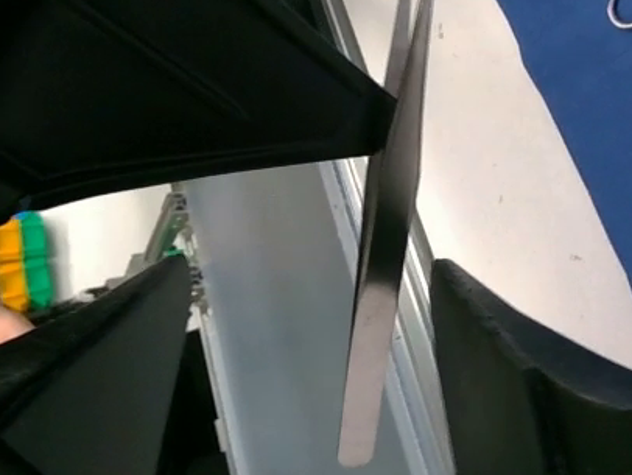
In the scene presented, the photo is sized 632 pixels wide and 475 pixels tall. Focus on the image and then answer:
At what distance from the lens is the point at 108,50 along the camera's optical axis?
0.375 feet

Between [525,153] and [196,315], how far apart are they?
0.695 metres

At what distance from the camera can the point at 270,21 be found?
0.392 ft

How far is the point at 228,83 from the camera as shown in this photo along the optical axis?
122 mm

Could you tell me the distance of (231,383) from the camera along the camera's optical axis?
0.845m

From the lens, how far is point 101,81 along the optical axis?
116 millimetres

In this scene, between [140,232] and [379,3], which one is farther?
[140,232]

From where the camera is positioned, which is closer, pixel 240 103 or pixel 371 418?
pixel 240 103

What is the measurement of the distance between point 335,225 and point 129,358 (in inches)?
16.74

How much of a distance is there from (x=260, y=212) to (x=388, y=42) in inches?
11.68

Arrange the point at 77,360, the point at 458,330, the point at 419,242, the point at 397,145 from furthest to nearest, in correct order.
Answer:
the point at 419,242, the point at 397,145, the point at 458,330, the point at 77,360

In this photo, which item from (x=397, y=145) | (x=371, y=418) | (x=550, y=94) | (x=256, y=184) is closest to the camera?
(x=397, y=145)

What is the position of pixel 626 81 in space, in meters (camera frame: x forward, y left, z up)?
(0.265, -0.139, 0.070)

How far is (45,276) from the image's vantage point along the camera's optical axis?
2190 millimetres

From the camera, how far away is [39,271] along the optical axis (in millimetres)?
2187

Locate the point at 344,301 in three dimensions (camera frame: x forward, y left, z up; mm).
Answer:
(528, -25, -54)

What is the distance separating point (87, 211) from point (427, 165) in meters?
1.916

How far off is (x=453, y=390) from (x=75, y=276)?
89.79 inches

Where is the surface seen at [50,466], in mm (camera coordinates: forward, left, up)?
(78, 33, -28)

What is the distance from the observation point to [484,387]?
9.3 cm

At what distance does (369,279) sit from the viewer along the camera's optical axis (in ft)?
0.460

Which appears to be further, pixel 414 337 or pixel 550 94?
pixel 414 337
